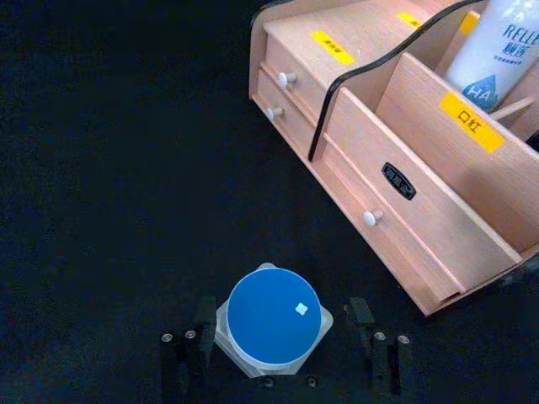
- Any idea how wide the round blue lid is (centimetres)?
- Close to 5.1cm.
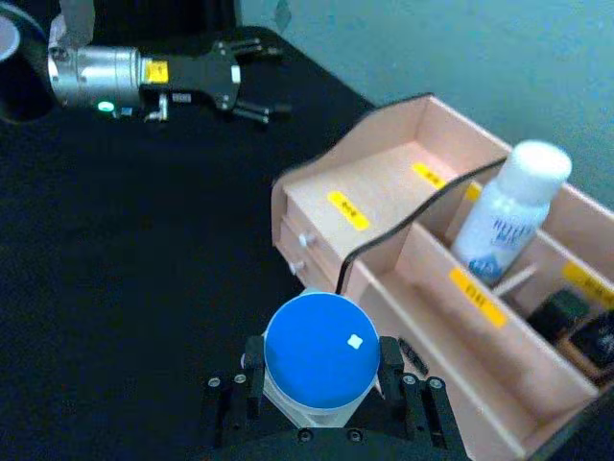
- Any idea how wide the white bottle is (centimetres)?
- Close to 4.1cm.
